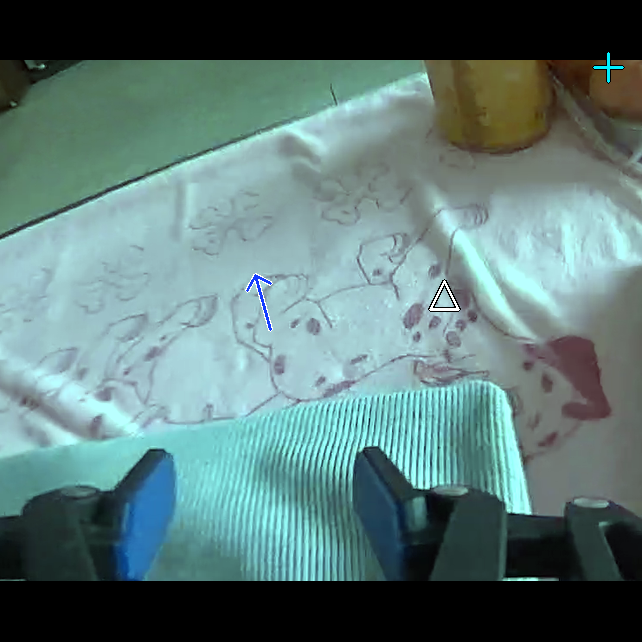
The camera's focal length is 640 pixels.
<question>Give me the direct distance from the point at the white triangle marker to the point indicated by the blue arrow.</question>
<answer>approx. 5 inches</answer>
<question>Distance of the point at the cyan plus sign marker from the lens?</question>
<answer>approx. 14 inches</answer>
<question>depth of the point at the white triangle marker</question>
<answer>approx. 14 inches</answer>
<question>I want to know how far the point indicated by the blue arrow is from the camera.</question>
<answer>approx. 17 inches</answer>
